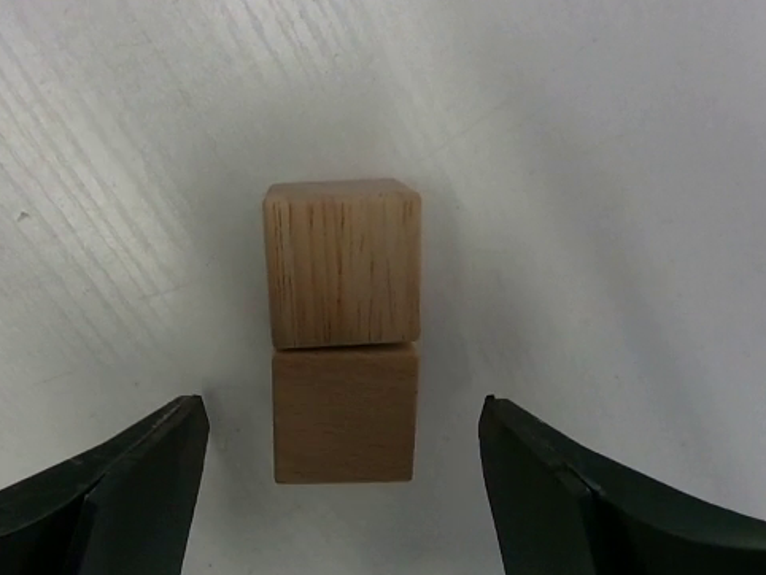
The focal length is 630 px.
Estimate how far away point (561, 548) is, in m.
0.093
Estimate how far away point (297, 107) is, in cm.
13.7
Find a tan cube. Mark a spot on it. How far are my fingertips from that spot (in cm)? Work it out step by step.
Where the fingertips would meet: at (339, 410), depth: about 14.9 cm
Tan cube: at (342, 239), depth: about 11.7 cm
Forward = object depth - fingertip depth = 11.7 - 14.9 = -3.2 cm
Right of the fingertips: about 0.1 cm
Down from the fingertips: about -3.6 cm
Distance = sqrt(forward^2 + right^2 + down^2) = sqrt((-3.2)^2 + 0.1^2 + (-3.6)^2) = 4.8 cm
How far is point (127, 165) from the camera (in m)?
0.138
